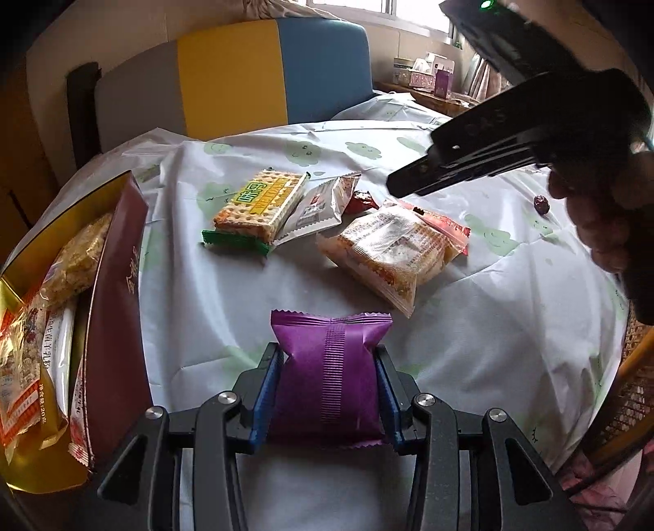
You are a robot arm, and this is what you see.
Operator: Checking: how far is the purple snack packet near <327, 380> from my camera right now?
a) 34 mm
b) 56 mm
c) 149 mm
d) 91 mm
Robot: d
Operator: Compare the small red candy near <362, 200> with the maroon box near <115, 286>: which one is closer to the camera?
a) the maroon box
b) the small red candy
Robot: a
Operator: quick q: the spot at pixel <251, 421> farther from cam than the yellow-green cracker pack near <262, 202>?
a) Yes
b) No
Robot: b
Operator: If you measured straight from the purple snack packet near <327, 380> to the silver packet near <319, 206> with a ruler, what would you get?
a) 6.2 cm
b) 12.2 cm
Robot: b
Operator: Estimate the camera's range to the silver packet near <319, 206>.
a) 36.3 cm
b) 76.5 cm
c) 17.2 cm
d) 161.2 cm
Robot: c
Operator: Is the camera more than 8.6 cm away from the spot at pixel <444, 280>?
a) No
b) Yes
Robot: b
